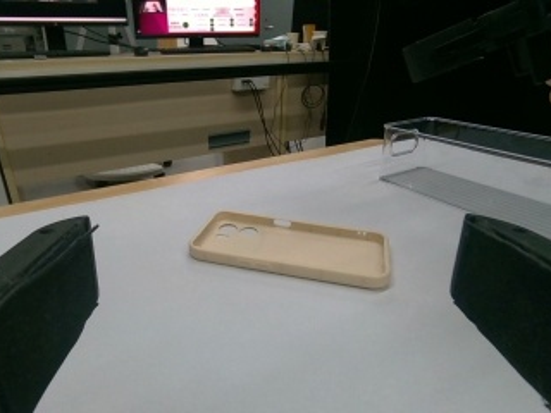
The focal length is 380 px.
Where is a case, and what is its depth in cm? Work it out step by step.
Pixel: (291, 248)
Opposite edges: (196, 235), (389, 262)
Apparent size = sqrt((389 - 196)^2 + (262 - 235)^2) = 195 px
Physical size ≈ 17.0 cm
Depth = focal length * physical size / apparent size = 380 * 17.0 / 195 = 33.1 cm
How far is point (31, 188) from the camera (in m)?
1.633
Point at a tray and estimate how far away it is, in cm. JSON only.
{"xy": [488, 172], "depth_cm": 41.7}
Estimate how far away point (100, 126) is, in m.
1.430
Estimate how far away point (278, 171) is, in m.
0.546
